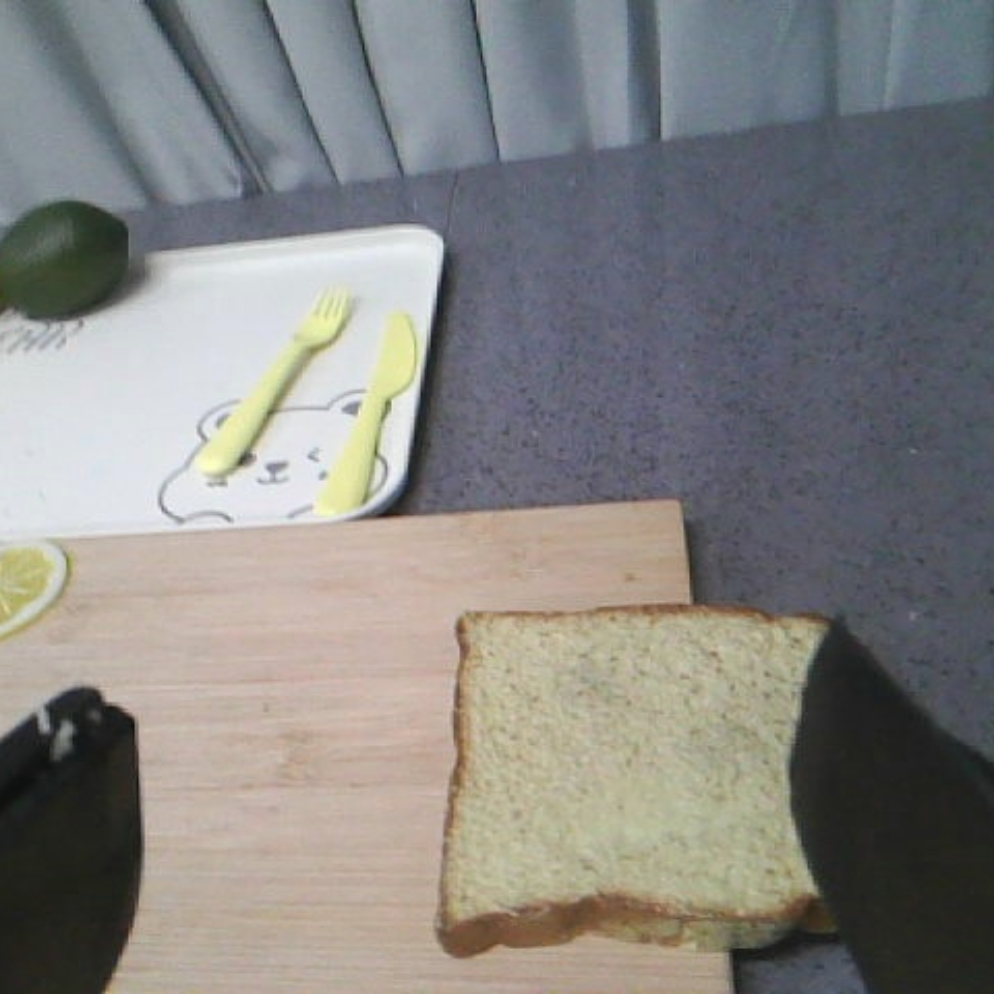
In the gripper's forward direction, the gap from the tips to the bread at (624, 734) measures 18.3 cm.
The lateral shift required before the jaws line up with the bread at (624, 734) is 5.6 cm right.
